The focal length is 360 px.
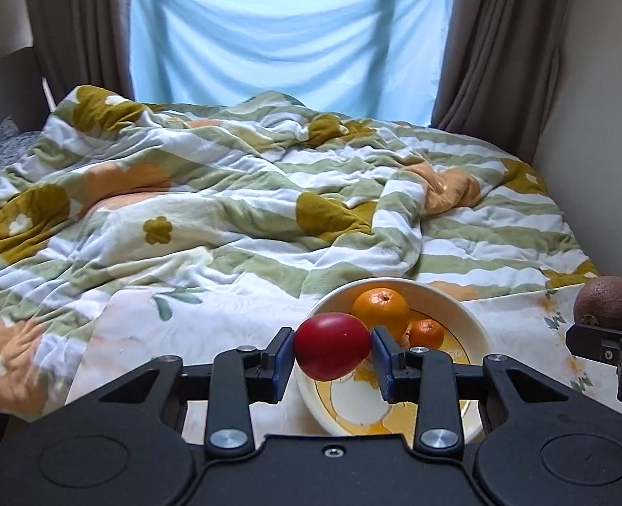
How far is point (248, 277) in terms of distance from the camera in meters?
0.63

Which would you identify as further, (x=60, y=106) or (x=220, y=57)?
(x=220, y=57)

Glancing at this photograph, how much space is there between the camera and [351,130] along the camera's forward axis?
3.609ft

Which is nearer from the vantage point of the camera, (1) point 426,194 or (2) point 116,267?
(2) point 116,267

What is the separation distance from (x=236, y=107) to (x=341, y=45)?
19.45 inches

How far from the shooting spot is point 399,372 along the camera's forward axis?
3.98 inches

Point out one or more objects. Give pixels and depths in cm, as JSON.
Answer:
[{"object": "small mandarin", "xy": [426, 333], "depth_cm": 32.4}, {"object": "small red tomato", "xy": [332, 346], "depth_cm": 13.0}, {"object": "kiwi", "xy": [609, 303], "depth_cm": 14.4}, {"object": "floral-cloth table", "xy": [218, 327], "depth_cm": 35.9}, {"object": "cream bowl", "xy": [470, 318], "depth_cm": 33.9}, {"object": "rumpled green-striped blanket", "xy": [237, 202], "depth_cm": 74.8}]

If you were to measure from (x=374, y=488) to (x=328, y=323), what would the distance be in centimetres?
8.7

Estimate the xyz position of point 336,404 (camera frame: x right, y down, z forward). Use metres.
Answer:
(0.021, 0.134, 0.298)

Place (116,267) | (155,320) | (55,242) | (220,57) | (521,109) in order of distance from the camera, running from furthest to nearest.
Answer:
(220,57)
(521,109)
(55,242)
(116,267)
(155,320)

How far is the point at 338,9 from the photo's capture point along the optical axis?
113.0 centimetres

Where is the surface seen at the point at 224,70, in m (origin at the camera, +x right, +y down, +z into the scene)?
(-0.363, -0.747, 1.305)

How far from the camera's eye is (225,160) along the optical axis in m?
0.87

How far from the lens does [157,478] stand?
0.05 m

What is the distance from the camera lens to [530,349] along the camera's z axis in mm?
346

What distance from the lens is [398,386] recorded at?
98mm

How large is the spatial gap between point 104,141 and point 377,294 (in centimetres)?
88.5

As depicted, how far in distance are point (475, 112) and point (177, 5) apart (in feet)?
4.15
